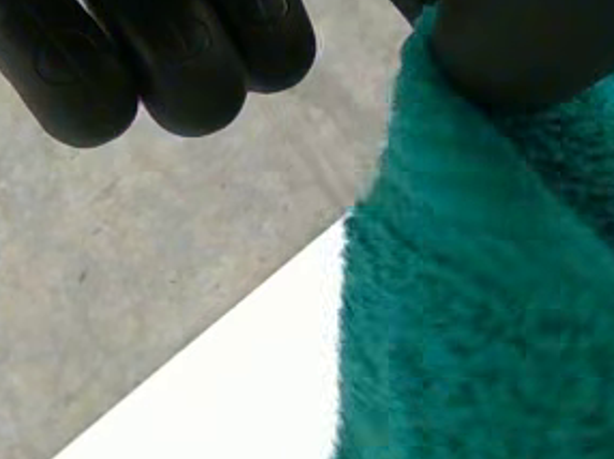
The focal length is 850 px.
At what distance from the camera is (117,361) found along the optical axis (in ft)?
2.23

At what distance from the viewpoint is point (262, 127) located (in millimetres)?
684

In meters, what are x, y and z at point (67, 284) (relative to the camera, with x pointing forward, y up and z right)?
(0.650, -0.041, -0.184)

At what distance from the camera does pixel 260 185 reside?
0.69 m

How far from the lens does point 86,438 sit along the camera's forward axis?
669 mm

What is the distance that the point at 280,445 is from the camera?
52.7 centimetres

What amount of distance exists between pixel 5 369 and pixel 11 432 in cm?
5.1

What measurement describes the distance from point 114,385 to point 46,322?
78mm

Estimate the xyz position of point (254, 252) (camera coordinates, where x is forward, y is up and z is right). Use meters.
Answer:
(0.705, -0.017, -0.044)

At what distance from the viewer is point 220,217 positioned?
0.69m

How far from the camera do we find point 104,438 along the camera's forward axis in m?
0.65

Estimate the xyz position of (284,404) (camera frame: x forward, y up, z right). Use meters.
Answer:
(0.558, -0.112, -0.015)

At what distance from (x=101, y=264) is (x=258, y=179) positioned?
0.14m

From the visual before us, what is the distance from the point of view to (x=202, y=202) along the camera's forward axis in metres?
0.68

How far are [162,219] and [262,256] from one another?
9.4 cm

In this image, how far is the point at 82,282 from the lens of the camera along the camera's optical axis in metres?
0.65
